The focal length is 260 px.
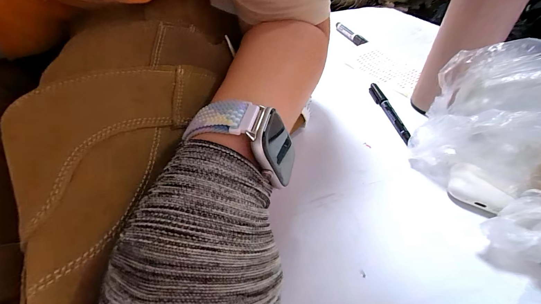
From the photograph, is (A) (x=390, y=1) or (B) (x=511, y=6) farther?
(A) (x=390, y=1)

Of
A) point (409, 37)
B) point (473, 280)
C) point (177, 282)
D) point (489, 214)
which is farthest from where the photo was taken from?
point (409, 37)

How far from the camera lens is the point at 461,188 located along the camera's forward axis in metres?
0.241

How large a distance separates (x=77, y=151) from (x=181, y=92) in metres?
0.075

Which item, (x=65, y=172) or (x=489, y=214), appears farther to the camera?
(x=489, y=214)

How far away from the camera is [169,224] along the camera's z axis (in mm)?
113

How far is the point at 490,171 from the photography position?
0.236 metres

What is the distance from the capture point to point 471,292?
0.191 meters

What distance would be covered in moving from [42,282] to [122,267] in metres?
0.036

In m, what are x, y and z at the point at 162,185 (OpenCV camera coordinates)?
(-0.053, 0.017, 0.127)

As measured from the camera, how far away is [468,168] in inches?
9.58

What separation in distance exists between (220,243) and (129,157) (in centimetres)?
7.7

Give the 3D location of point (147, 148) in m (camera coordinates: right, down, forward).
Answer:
(-0.075, -0.002, 0.158)

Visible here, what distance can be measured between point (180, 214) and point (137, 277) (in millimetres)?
29

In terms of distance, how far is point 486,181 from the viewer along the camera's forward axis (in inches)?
9.08

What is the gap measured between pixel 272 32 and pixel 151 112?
0.443 feet

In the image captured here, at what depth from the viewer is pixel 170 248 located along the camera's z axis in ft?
0.355

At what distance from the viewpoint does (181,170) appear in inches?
5.09

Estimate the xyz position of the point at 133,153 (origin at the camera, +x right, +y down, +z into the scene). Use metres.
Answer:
(-0.080, 0.001, 0.151)

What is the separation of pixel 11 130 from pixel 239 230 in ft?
0.477

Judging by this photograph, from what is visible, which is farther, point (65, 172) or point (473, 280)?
point (473, 280)

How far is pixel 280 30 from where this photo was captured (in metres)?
0.239

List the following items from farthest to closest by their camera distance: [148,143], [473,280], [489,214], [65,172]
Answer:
[489,214] > [473,280] > [148,143] > [65,172]
